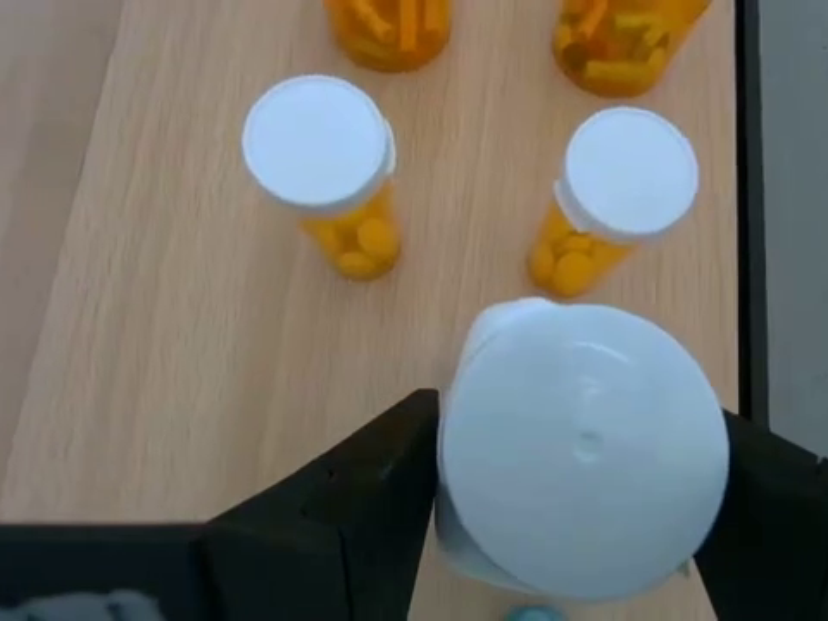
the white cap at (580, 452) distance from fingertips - 3.3 cm.
